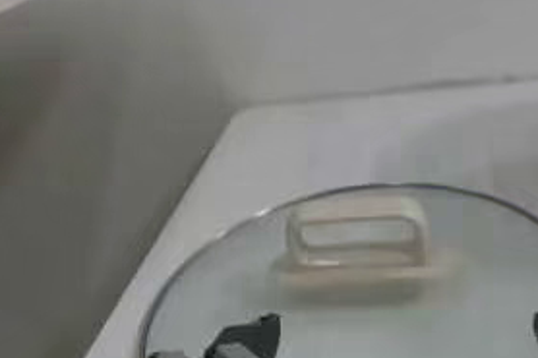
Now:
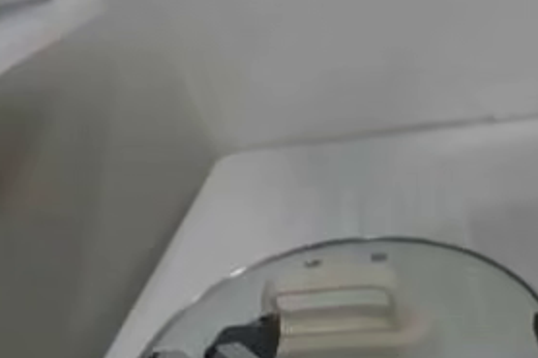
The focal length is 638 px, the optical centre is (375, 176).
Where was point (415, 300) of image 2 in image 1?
[437, 242]
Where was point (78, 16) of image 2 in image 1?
out of view
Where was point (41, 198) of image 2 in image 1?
[59, 149]
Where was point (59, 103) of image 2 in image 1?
[78, 52]
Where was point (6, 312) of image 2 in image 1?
[22, 264]
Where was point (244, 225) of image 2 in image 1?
[264, 173]
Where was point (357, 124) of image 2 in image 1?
[376, 81]
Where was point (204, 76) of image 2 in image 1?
[224, 28]
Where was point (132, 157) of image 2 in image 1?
[150, 109]
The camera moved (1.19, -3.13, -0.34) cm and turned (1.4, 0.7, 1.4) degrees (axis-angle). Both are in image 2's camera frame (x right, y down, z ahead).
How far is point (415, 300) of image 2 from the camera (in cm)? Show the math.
Same point in image 1: (437, 242)
Lens distortion: small
Without the rotation = (437, 242) rotated by (-1.4, -0.7, -1.4) degrees = (431, 256)
Parallax in y = 256 - 300 = -44 px
Pixels from centre = 256 - 176 = 80 px
Depth = (focal length * move down - pixels from centre * move ahead) / parallax = (638 * (-3.13) - 80 * (-0.34)) / (-44) = (-1996.94 - (-27.2)) / (-44) = -1969.74 / (-44) = 44.8 cm
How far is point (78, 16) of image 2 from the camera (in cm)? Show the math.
Same point in image 1: out of view, so can't triangulate
Depth ≈ 53.8 cm
